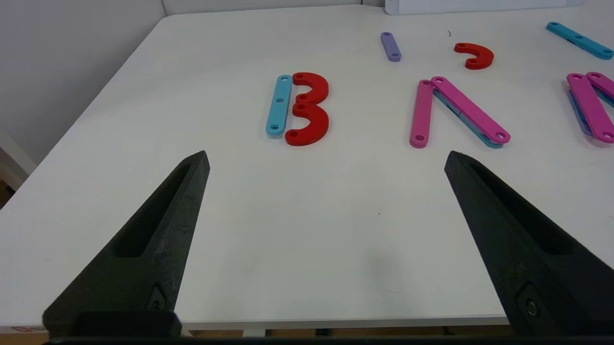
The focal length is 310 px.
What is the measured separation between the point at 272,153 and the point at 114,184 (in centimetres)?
16.0

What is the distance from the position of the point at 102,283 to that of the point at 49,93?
0.466 m

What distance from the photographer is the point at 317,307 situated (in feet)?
0.705

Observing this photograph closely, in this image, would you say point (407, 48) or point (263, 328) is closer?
point (263, 328)

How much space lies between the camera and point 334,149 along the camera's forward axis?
0.321 m

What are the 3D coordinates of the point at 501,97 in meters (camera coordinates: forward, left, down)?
(0.362, -0.233, -0.086)

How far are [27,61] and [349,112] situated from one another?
0.398 meters

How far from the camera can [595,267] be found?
7.0 centimetres

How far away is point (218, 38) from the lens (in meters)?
0.530

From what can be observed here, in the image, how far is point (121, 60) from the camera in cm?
52.9

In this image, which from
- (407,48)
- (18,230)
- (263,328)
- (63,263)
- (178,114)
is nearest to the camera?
(263,328)

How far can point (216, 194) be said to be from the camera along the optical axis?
290 millimetres

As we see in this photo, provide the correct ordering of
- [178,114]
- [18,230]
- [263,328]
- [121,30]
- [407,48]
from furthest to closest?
1. [121,30]
2. [407,48]
3. [178,114]
4. [18,230]
5. [263,328]

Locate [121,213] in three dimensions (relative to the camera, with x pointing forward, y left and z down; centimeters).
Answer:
(28.1, 16.7, 4.0)

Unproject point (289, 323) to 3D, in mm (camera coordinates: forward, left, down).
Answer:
(210, 10, 104)

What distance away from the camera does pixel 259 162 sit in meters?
0.315

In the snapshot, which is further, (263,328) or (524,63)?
(524,63)

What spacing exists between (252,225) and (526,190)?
24.2 centimetres

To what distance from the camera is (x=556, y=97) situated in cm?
35.3

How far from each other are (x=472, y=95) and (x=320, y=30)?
0.273 m

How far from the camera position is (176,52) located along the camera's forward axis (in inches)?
19.98

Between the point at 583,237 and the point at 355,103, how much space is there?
0.244 meters

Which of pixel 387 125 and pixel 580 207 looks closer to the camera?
pixel 580 207
